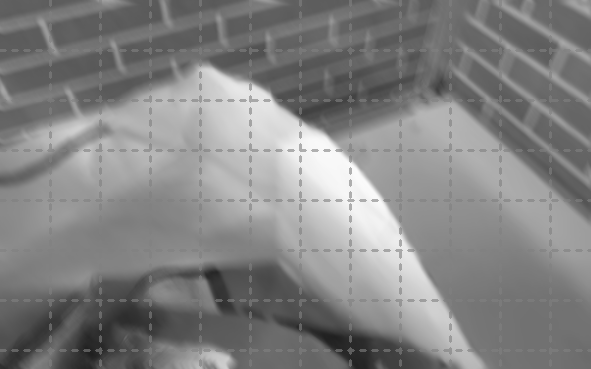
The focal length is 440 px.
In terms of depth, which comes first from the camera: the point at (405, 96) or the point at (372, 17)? the point at (372, 17)
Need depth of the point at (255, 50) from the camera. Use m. 0.54 m
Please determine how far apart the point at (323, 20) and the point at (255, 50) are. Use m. 0.09 m
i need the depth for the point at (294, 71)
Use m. 0.59 m
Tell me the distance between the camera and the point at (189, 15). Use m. 0.47 m
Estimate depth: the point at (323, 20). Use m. 0.56 m
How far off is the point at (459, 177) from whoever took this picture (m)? 0.59 m
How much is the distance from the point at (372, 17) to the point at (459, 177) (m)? 0.22 m
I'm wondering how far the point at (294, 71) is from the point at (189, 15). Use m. 0.17 m
